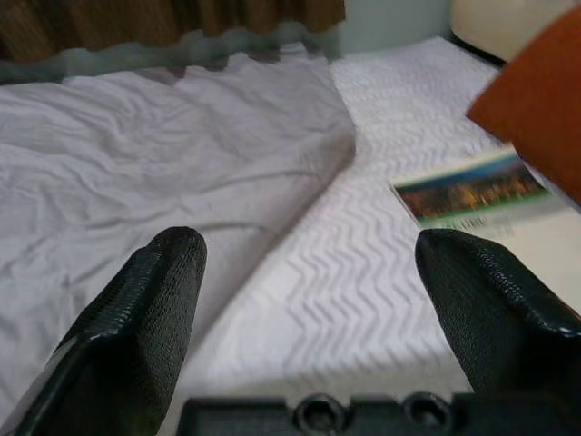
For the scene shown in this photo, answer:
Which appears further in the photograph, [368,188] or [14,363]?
[368,188]

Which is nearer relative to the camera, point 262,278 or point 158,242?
point 158,242

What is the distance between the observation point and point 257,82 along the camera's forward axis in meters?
0.941

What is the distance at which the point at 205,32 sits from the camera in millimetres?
957

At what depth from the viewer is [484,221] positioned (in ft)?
1.601

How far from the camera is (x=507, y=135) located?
2.007 feet

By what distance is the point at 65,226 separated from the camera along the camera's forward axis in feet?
1.832

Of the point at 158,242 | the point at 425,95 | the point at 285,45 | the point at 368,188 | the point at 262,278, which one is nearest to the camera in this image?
the point at 158,242

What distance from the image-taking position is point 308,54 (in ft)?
3.419

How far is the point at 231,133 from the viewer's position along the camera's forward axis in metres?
0.748

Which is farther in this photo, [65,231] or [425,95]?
[425,95]

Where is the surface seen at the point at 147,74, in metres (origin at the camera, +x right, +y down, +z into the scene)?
(-0.410, -0.406, 1.034)

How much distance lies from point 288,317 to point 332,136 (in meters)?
0.327

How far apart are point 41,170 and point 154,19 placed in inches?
18.05

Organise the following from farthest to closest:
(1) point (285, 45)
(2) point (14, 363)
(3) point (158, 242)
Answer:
(1) point (285, 45) → (2) point (14, 363) → (3) point (158, 242)

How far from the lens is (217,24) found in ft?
3.101

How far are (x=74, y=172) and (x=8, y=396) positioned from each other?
457 mm

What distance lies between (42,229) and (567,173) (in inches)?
30.06

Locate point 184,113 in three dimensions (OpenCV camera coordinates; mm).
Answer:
(-247, -238, 844)

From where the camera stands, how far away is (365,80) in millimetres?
928

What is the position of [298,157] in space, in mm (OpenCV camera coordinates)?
(10, -90, 558)

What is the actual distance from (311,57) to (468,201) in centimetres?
68.9

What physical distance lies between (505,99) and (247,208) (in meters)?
0.487
